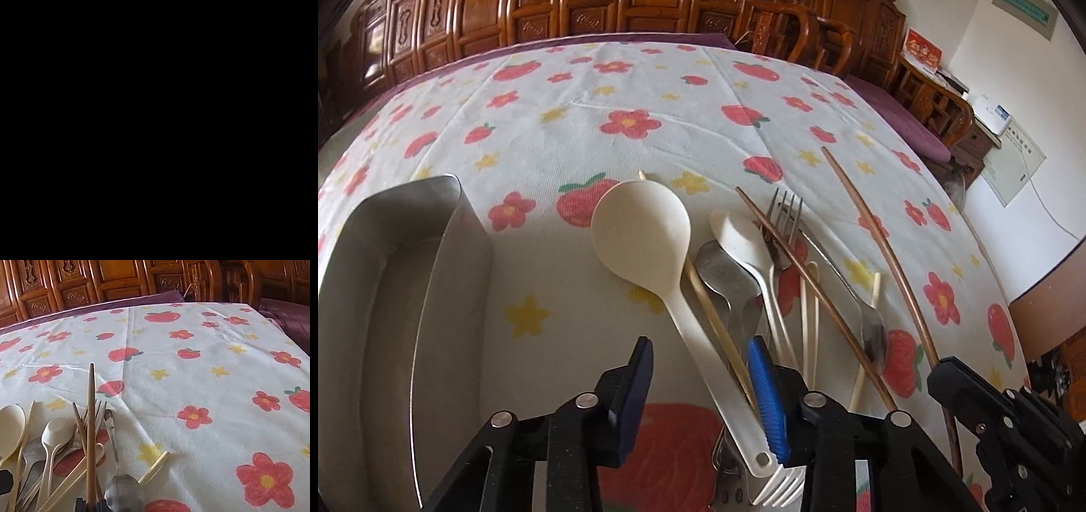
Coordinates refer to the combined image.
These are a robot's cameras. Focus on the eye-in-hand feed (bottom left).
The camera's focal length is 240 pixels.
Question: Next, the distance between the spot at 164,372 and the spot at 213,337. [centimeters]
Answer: 15.0 cm.

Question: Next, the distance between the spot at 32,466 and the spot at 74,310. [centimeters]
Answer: 109.2 cm.

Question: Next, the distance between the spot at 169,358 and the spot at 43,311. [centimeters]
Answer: 111.7 cm.

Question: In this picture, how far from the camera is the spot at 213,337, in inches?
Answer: 16.5 in.

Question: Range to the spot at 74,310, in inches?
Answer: 45.0 in.

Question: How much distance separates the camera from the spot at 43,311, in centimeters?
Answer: 120.7 cm.

